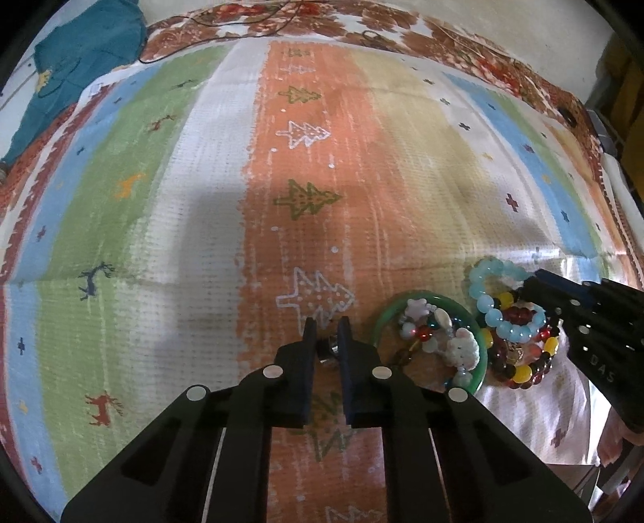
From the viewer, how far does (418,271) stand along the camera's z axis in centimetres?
14.2

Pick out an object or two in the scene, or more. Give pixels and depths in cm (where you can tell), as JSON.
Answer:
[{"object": "small dark shiny trinket", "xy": [326, 346], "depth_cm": 11.6}, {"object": "light blue bead bracelet", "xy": [488, 317]}, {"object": "green bangle", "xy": [376, 328]}, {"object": "mixed charm bracelet", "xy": [438, 334]}, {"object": "teal garment", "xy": [81, 56]}, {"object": "striped cloth", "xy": [209, 225], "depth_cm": 13.4}]

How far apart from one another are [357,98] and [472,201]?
0.498 ft

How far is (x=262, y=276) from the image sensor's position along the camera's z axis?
12.8 cm

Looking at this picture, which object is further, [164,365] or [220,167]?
[220,167]

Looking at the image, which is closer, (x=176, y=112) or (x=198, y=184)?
(x=198, y=184)

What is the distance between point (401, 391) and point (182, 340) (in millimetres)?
104

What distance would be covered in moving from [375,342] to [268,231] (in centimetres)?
8.5

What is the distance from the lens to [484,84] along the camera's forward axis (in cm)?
34.9

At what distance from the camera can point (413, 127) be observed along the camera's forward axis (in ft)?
0.662

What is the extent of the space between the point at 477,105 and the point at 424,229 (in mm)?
307

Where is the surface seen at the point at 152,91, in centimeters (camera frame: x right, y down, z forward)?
(-22.0, -22.0, 19.5)

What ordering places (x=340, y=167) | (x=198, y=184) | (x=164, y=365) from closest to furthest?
(x=164, y=365) → (x=198, y=184) → (x=340, y=167)

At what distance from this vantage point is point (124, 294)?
0.349 ft

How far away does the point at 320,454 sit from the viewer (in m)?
0.095

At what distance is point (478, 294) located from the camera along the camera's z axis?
13.3 cm

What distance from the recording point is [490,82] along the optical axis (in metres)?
0.371

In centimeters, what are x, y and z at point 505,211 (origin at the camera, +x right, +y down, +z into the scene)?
(15.7, -4.8, 17.2)
